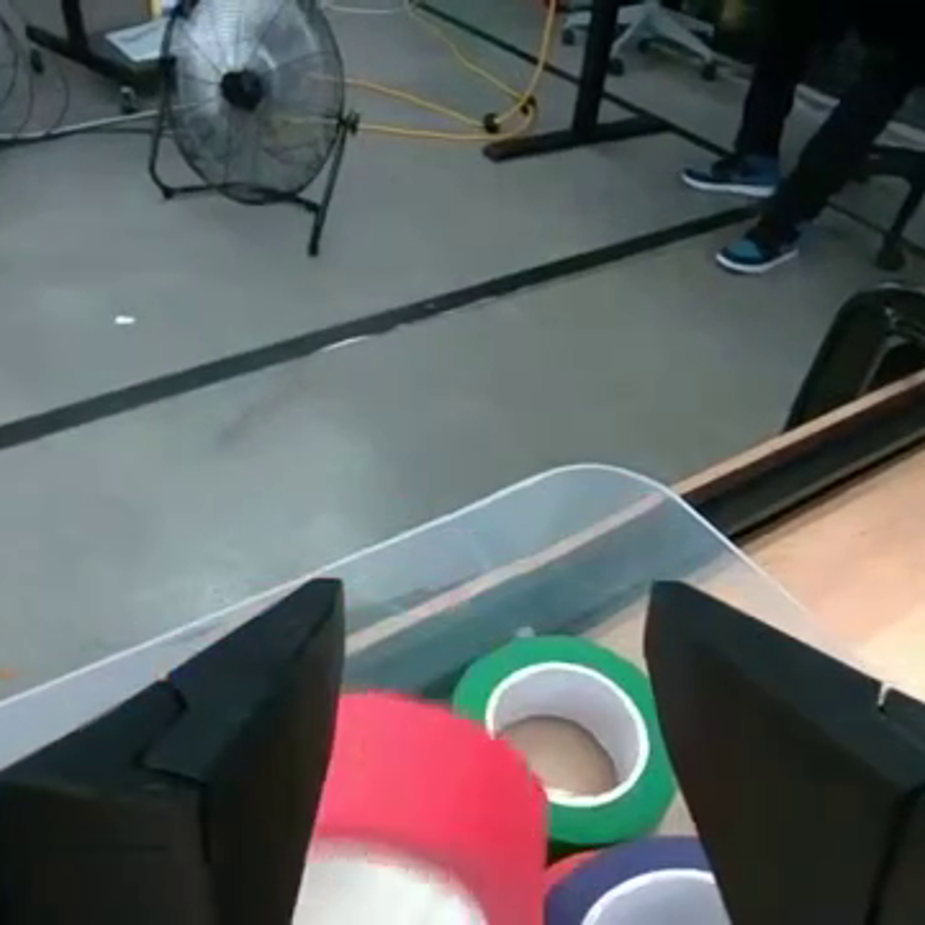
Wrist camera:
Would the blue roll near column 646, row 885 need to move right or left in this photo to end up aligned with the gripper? left
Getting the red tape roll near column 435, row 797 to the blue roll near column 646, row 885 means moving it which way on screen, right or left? right
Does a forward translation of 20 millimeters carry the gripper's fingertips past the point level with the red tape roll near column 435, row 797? No.
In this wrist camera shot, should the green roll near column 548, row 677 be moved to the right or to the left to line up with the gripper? left
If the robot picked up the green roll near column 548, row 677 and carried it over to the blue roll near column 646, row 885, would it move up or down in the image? down
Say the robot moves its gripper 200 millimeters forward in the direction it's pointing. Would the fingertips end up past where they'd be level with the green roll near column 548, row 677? Yes.
